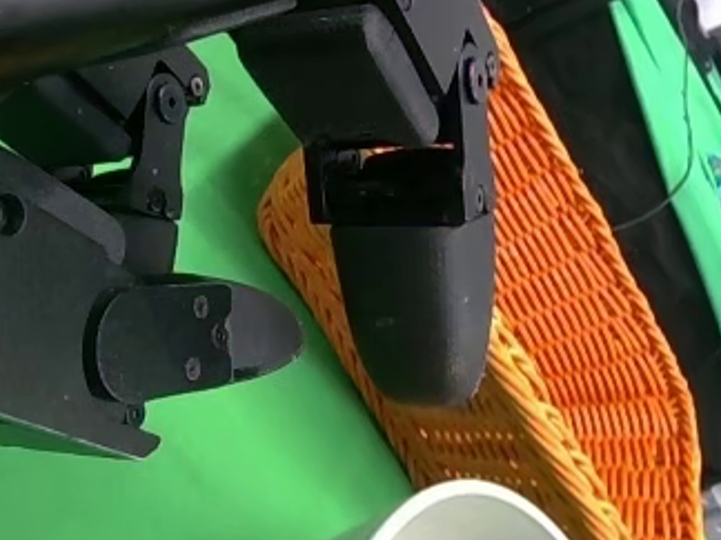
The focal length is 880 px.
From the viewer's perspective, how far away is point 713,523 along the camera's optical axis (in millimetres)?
1018

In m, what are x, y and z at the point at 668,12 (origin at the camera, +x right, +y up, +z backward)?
(0.368, 0.308, -1.014)

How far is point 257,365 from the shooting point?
15.7 cm

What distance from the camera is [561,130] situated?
89.0 centimetres

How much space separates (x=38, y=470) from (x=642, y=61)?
771 mm

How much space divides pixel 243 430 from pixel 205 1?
250mm

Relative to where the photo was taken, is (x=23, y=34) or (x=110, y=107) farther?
(x=110, y=107)

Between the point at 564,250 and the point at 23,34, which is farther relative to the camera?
the point at 564,250

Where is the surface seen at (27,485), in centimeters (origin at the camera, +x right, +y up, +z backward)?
(-8.7, -5.7, -23.4)

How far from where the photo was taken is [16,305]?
0.352 feet

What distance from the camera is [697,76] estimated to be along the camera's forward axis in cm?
103.5

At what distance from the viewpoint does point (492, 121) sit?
0.449 metres

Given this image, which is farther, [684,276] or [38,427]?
[684,276]

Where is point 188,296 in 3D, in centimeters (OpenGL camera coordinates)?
(-2.7, -0.4, -13.9)

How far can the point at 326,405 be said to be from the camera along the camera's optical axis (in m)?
0.355

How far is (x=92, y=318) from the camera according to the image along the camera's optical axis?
119 mm

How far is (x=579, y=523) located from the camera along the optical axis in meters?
0.336

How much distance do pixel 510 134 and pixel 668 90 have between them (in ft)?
1.747

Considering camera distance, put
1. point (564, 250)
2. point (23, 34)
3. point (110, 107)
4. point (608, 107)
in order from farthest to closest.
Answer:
point (608, 107)
point (564, 250)
point (110, 107)
point (23, 34)

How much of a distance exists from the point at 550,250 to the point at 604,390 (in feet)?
0.287

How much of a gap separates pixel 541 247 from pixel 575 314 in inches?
1.72

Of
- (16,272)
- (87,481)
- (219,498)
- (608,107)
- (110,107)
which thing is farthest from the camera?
(608,107)

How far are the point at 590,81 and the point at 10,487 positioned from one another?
0.748 meters
